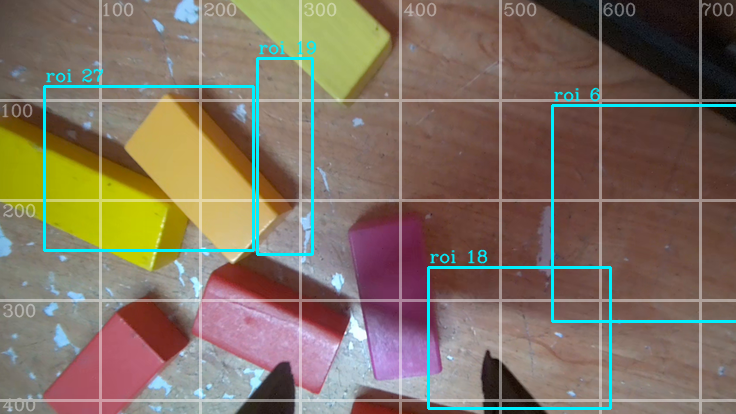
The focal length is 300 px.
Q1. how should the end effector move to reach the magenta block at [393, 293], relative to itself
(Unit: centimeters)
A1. right: 0.1 centimeters / up: 0.9 centimeters / forward: 2.7 centimeters

